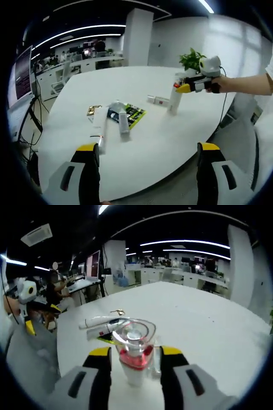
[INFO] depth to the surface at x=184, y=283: 6.5 feet
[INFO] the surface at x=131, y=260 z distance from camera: 16.5 feet
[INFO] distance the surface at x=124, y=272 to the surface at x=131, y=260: 6.3 feet
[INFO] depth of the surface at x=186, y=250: 13.3 feet
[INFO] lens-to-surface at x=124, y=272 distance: 12.2 feet
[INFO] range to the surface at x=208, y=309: 1.3 feet
